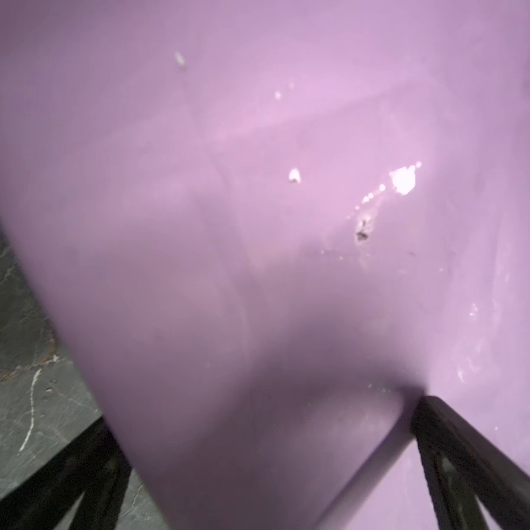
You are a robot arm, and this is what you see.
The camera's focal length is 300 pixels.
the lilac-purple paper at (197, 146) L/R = left
